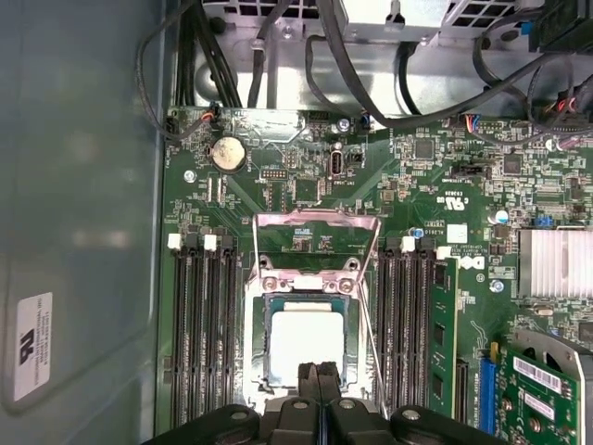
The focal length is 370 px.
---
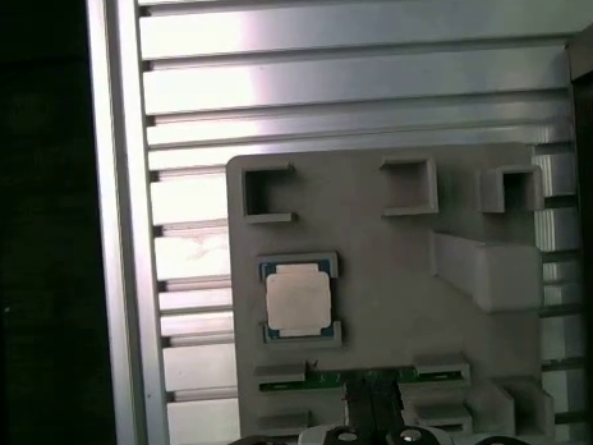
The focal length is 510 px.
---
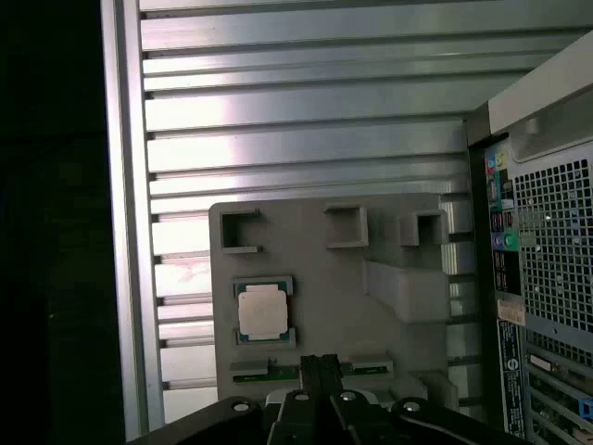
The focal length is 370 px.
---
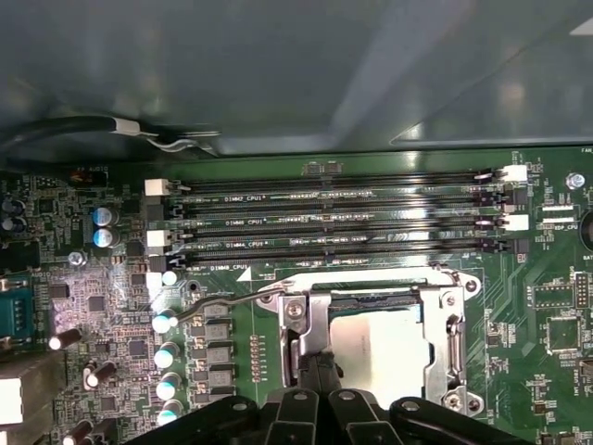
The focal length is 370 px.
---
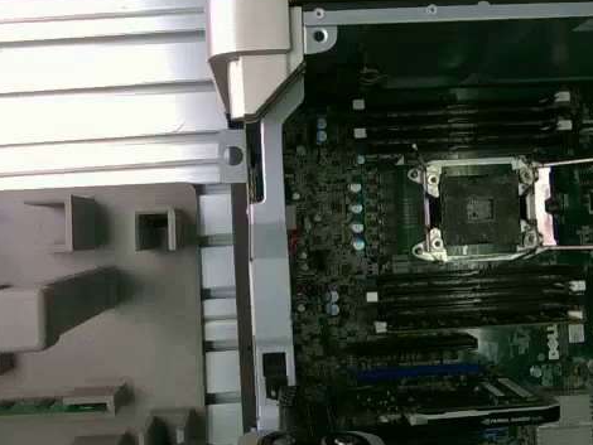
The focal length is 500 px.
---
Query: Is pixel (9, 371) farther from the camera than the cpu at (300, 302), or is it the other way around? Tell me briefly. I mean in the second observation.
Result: Pixel (9, 371) is the more distant one.
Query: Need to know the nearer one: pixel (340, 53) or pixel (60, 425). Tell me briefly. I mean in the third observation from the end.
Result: Pretty sure it's pixel (340, 53).
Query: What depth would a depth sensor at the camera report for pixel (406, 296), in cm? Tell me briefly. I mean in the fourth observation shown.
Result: 17 cm or so.
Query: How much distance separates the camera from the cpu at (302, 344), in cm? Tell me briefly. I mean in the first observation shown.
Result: 22 cm from the camera.
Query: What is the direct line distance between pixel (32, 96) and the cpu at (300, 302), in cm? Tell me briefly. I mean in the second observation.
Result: Best guess: 113 cm.
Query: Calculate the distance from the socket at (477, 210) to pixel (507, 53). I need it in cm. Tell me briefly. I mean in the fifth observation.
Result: Just about 12 cm.
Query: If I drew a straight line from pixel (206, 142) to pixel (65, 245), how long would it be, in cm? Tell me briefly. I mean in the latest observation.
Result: The distance is about 12 cm.
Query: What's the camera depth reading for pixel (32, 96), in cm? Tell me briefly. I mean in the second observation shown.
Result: About 122 cm.
